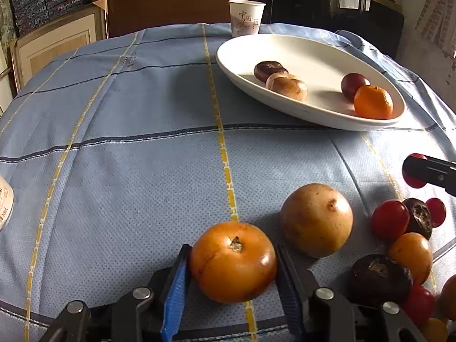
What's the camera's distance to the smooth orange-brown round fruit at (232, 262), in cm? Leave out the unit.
10.0
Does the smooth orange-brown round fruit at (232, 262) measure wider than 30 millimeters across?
Yes.
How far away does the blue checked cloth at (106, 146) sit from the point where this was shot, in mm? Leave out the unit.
186
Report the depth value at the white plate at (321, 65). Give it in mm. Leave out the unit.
315
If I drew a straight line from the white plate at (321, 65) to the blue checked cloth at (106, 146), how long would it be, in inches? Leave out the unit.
13.4
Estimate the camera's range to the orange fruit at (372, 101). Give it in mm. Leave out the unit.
193
